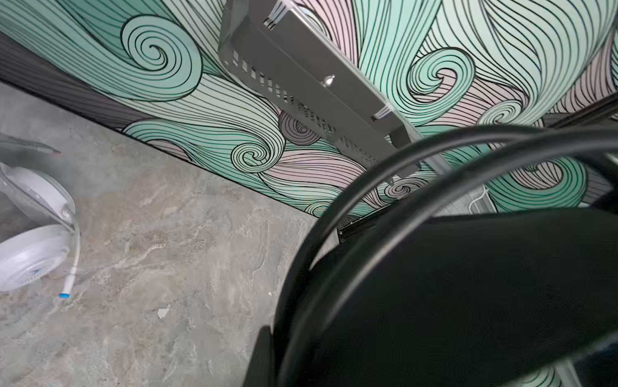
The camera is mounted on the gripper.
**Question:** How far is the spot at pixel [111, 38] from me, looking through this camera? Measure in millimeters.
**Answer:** 411 millimeters

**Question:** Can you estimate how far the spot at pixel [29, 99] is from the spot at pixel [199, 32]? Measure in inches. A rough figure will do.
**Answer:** 13 inches

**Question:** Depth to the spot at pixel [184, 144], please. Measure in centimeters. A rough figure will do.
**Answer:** 61 centimeters

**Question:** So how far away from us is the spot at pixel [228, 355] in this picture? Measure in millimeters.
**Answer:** 514 millimeters

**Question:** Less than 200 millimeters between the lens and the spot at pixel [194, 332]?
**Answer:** nope

